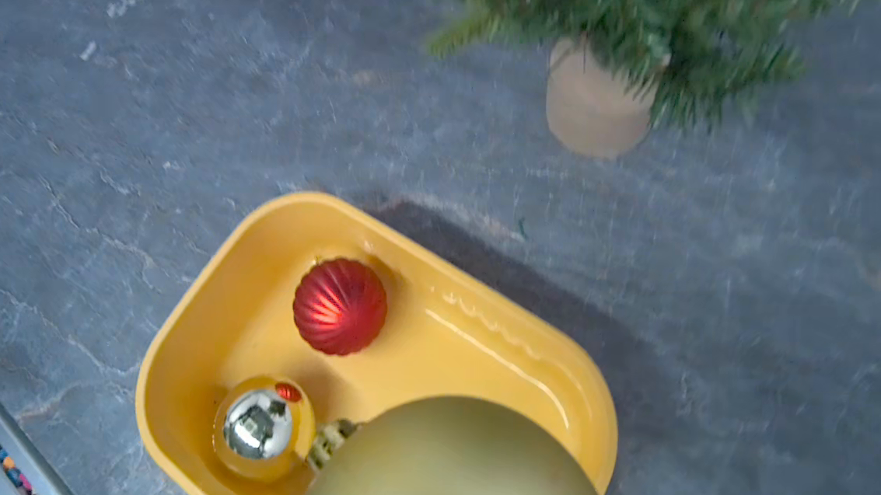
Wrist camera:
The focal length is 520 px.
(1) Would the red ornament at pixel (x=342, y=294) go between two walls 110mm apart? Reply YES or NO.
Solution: YES
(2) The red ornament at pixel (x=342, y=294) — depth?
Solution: Around 0.309m
